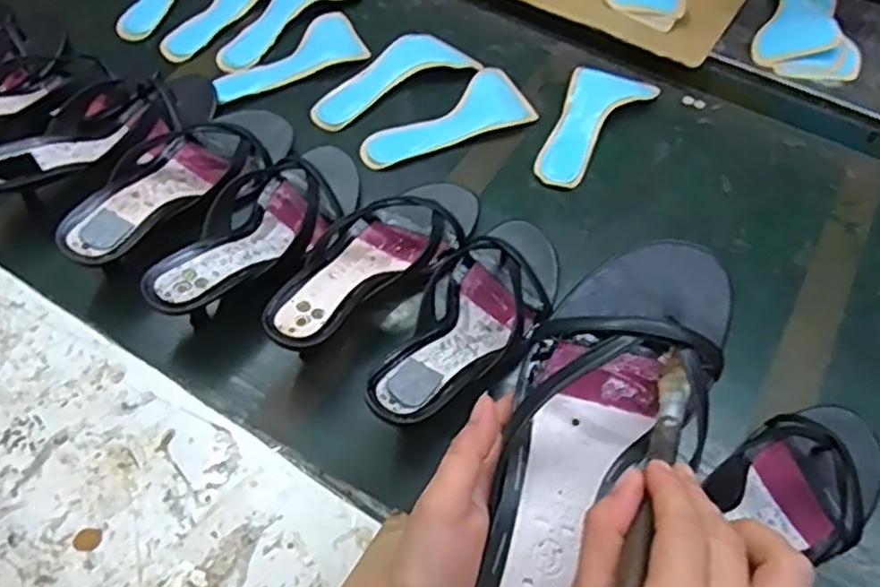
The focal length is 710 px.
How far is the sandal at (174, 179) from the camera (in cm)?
65.0
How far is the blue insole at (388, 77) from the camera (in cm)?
78.6
